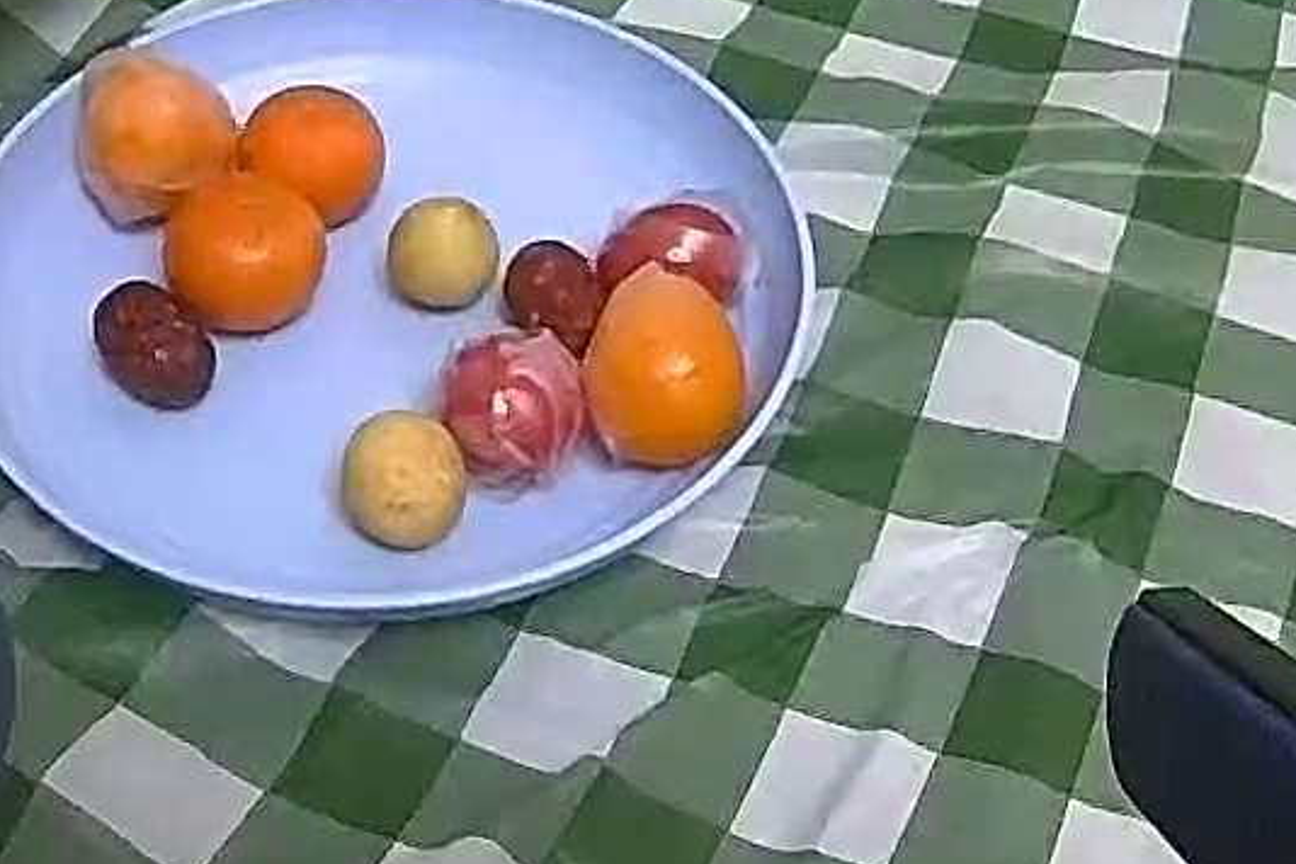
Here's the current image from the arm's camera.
Farther one, the wrinkled brown date at pixel (x=154, y=348) or the blue plate at pixel (x=518, y=108)?
A) the blue plate
B) the wrinkled brown date

A

Tell me if the orange at pixel (x=234, y=248) is wider than 6 cm.
A) Yes
B) No

B

